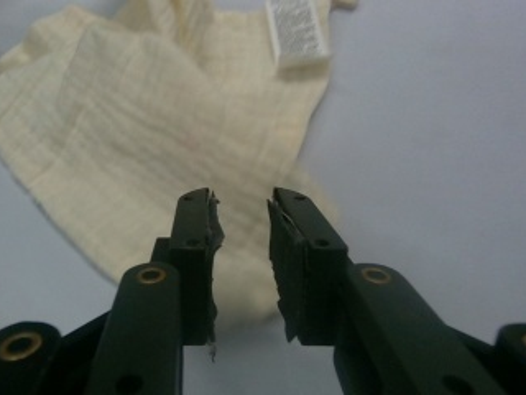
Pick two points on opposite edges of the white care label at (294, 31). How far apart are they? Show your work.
Real size ≈ 3.1 cm
Endpoints: (270, 35), (318, 28)
Apparent size = sqrt((318 - 270)^2 + (35 - 28)^2) = 49 px
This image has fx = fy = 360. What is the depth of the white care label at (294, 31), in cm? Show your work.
Depth = focal length * real size / apparent size = 360 * 3.1 / 49 = 22.8 cm
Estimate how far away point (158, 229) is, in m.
0.173
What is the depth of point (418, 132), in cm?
17.7
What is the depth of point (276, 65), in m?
0.218
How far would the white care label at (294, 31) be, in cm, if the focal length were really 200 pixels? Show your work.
Depth = focal length * real size / apparent size = 200 * 3.1 / 49 = 12.7 cm
